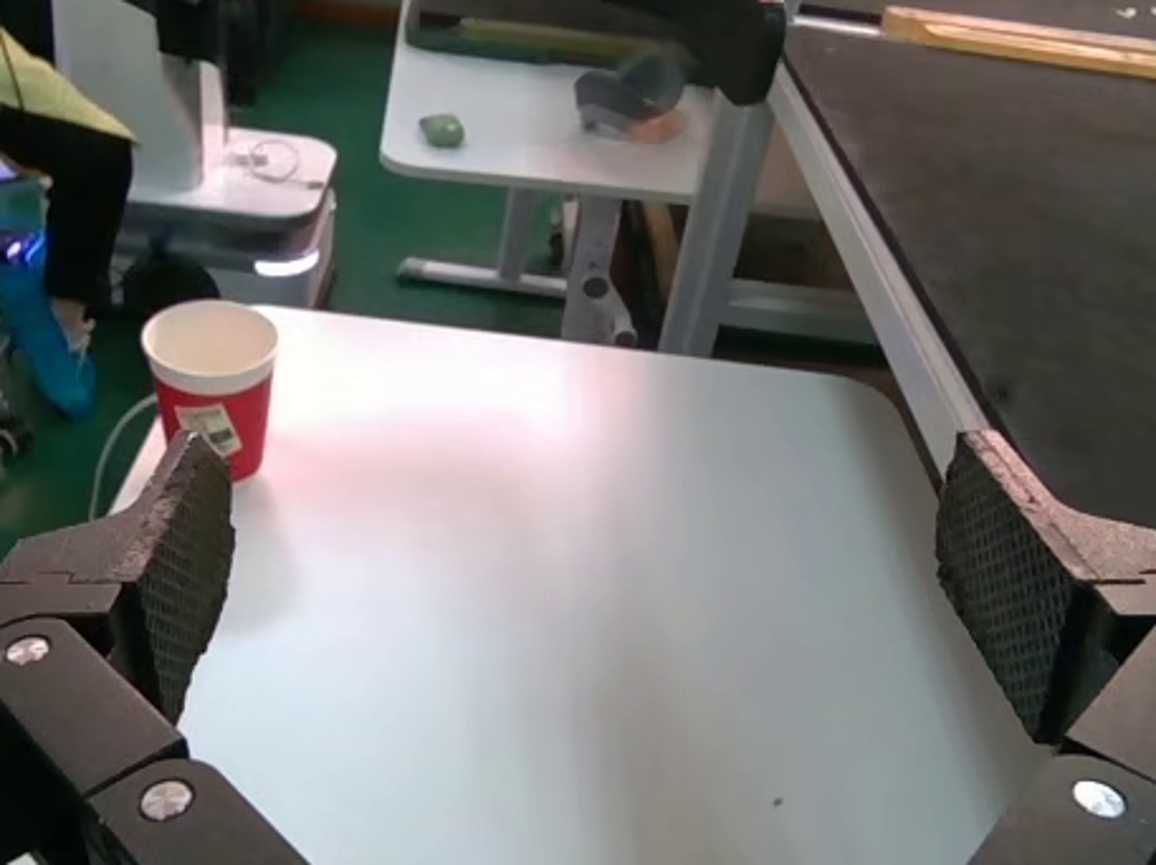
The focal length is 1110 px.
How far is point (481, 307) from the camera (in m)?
2.710
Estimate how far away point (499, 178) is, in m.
1.411
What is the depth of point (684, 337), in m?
1.239
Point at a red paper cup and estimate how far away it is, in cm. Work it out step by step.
Position in the image: (206, 373)
Edges: (152, 380), (272, 396)
Apparent size = √((272 − 152)² + (396 − 380)²) = 121 px
Physical size ≈ 7.8 cm
Distance from the camera = focal length × physical size ÷ apparent size = 1110 × 7.8 ÷ 121 = 71.6 cm
